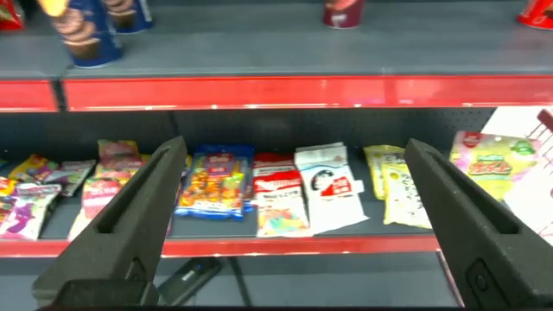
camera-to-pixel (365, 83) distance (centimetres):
36.0
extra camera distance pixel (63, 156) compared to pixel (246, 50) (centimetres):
45.3
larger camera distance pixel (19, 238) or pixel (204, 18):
pixel (19, 238)
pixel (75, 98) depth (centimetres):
36.5
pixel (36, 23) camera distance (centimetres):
50.3
